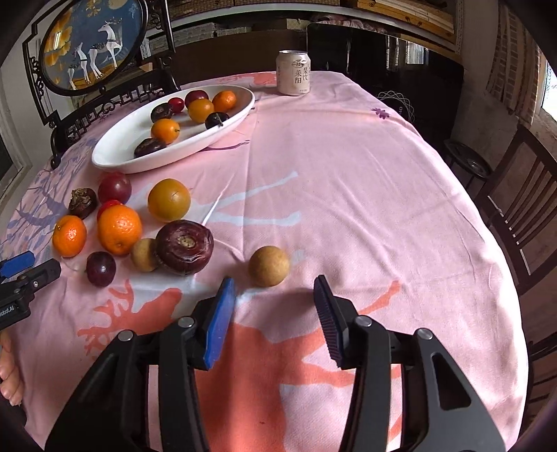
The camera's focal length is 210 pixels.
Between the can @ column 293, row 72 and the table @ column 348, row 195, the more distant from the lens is the can.
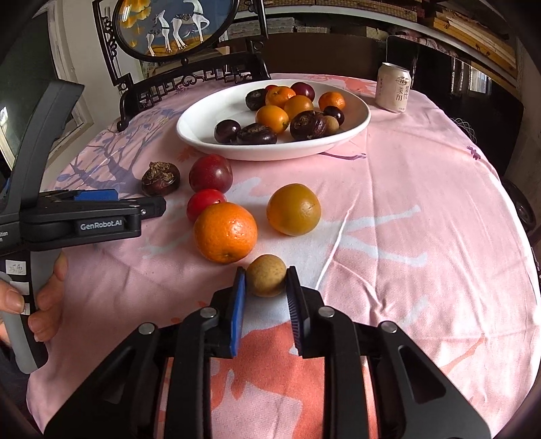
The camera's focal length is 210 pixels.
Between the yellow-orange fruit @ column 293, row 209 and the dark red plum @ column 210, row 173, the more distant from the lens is the dark red plum.
